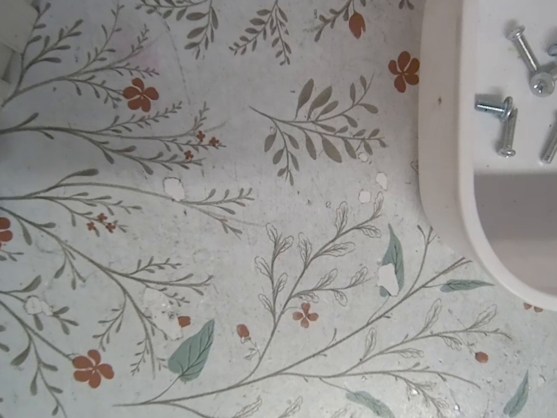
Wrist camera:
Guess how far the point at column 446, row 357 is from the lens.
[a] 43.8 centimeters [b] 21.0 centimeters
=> [b] 21.0 centimeters
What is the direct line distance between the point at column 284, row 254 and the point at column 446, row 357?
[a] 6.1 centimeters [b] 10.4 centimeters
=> [b] 10.4 centimeters
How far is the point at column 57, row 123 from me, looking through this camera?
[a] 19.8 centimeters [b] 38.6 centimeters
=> [a] 19.8 centimeters
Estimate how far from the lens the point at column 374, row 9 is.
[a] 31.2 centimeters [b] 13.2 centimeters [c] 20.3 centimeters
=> [c] 20.3 centimeters
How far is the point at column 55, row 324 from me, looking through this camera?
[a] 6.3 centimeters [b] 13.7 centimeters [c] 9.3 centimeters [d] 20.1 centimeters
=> [d] 20.1 centimeters
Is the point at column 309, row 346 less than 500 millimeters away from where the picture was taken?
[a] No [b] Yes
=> [b] Yes
